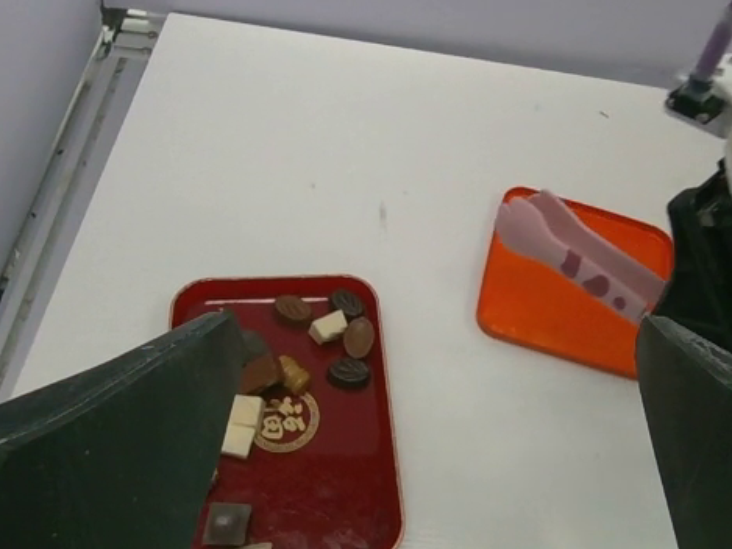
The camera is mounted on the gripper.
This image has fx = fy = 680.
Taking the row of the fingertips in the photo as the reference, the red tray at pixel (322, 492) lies below it.
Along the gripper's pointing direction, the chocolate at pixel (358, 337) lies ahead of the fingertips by 8 inches.
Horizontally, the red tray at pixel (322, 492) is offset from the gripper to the left.
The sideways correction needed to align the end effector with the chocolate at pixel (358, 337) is 3 inches to the left.
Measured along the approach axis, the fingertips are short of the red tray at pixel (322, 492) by 4 inches.
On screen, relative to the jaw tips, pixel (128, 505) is lower.
